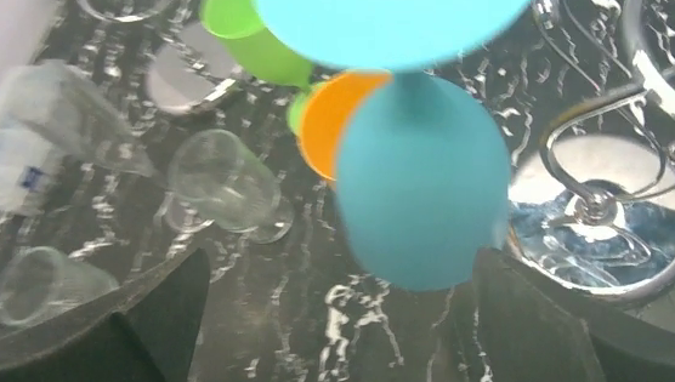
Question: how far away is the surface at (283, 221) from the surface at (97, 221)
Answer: 24.9 centimeters

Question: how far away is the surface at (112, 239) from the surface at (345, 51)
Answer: 53.4 centimeters

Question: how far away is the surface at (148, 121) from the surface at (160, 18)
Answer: 17.7 centimeters

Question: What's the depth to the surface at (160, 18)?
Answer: 73.5 centimeters

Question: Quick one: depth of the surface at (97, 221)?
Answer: 60.8 centimeters

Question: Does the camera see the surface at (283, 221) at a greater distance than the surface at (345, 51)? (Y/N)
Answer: Y

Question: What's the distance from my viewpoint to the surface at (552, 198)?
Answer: 43.2 centimeters

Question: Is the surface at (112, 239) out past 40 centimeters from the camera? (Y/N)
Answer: Y

